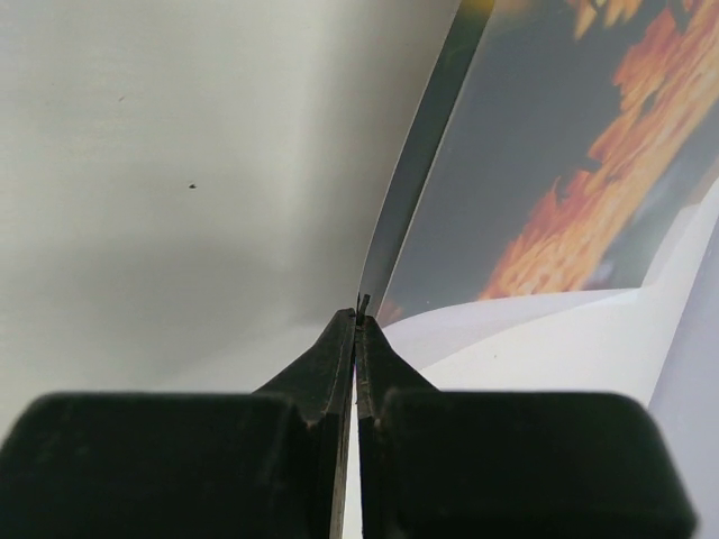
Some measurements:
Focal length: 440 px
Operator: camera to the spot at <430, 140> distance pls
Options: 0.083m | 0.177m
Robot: 0.177m
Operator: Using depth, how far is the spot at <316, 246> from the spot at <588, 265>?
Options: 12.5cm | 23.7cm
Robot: 23.7cm
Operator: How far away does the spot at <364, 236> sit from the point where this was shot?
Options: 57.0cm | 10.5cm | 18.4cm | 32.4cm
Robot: 18.4cm
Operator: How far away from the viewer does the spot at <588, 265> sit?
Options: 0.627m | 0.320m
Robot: 0.320m
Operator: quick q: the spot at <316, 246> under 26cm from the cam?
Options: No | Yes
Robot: Yes
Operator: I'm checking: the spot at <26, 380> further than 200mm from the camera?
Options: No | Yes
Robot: No
